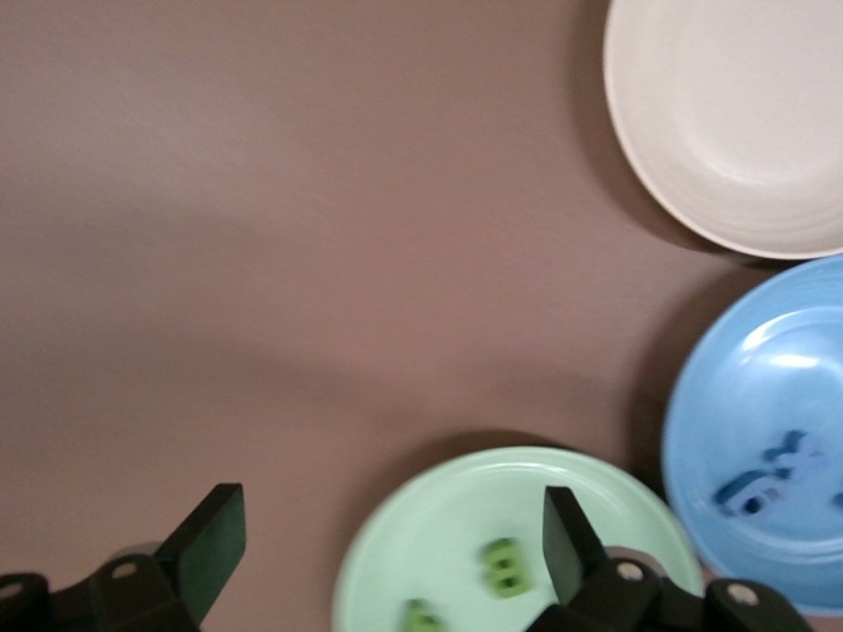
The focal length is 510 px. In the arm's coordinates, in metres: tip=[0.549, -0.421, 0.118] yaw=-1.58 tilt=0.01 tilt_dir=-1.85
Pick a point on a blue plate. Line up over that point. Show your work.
Blue plate: at (754, 431)
Going straight down, the gripper lands at: (405, 410)
Gap right in the image ≈ 0.197 m
Gap up in the image ≈ -0.015 m
Image right, in the arm's axes = (cos(yaw), sin(yaw)) = (cos(-1.58), sin(-1.58)) = (-0.009, -1.000)
Image up, in the arm's axes = (-sin(yaw), cos(yaw)) = (1.000, -0.009)
Move = gap right * image right + gap up * image up = 0.197 * (-0.009, -1.000) + (-0.015) * (1.000, -0.009) = (-0.017, -0.197) m
Target = tip + move = (0.549, -0.421) + (-0.017, -0.197) = (0.532, -0.618) m
Length of the move = sqrt((-0.017)^2 + (-0.197)^2) = 0.198 m
Lined up before moving (within 0.02 m)? 0.198 >= 0.02, so no
